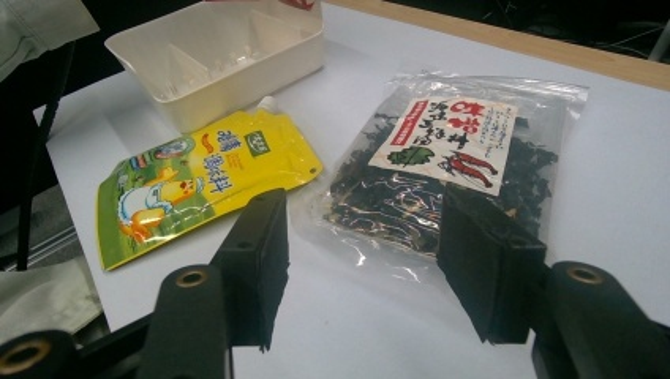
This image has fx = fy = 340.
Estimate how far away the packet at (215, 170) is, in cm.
30.6
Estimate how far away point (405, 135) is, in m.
0.305
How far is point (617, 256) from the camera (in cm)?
22.5
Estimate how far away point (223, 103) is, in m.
0.387
